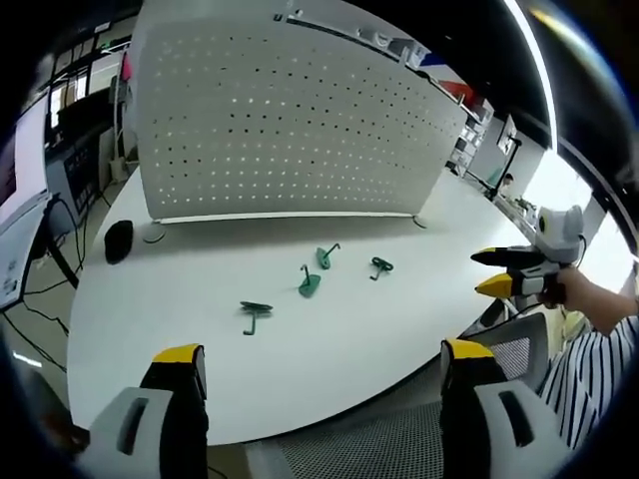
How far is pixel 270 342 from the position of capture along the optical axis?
24.7cm

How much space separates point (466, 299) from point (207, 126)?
0.626 meters

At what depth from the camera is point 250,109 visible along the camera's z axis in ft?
0.861

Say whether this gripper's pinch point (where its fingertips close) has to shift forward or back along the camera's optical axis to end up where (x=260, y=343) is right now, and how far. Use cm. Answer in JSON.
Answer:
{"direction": "forward", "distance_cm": 11.8}

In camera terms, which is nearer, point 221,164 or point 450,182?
point 221,164

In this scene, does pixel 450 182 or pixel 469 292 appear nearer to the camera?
pixel 469 292

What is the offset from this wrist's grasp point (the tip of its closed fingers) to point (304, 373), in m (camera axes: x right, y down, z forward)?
(-0.019, 0.107, 0.104)

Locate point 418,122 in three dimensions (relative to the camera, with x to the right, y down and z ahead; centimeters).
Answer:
(21.7, -27.8, 37.5)

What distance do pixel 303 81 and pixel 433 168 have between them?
0.419 metres

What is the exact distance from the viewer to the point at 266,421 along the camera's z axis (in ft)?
0.561

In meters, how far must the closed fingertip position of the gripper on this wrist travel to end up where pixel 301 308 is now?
0.180

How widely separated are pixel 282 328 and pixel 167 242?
0.842 feet

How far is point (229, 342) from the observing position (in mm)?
230

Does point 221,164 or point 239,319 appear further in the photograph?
point 221,164

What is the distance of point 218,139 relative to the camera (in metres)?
0.277

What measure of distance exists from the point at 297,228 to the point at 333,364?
27.3cm

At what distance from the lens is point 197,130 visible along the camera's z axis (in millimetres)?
251

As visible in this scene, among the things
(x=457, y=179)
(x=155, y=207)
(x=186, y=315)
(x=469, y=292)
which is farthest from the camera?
(x=457, y=179)

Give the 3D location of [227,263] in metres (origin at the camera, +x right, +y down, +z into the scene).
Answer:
(-0.152, 0.027, 0.318)

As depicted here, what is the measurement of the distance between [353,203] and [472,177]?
2.079 metres

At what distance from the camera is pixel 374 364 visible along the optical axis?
0.844 feet

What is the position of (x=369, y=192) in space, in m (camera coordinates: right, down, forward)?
(0.116, -0.131, 0.483)

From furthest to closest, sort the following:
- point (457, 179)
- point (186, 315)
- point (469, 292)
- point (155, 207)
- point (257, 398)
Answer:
point (457, 179), point (469, 292), point (155, 207), point (186, 315), point (257, 398)

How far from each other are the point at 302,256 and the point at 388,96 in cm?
35.2

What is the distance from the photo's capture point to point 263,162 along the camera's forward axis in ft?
1.115

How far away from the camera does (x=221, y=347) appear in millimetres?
222

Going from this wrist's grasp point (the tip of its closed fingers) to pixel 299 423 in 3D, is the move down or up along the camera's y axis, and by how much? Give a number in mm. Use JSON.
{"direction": "down", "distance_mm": 151}
